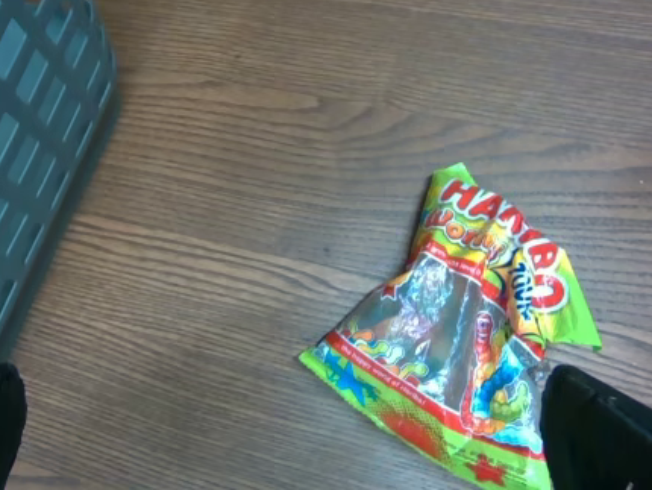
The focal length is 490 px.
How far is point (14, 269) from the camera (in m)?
0.280
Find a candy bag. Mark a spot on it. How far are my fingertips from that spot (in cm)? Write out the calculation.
Where the fingertips would meet: pixel (271, 393), depth ≈ 9.5 cm
Candy bag: pixel (431, 354), depth ≈ 26.5 cm
Ahead = object depth - fingertip depth = 26.5 - 9.5 = 17.0 cm
Right of the fingertips ≈ 8.5 cm
Down from the fingertips ≈ 3.9 cm
Distance = √(ahead² + right² + down²) = √(17.0² + 8.5² + 3.9²) = 19.4 cm
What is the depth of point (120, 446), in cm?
30.1
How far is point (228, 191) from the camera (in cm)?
34.7
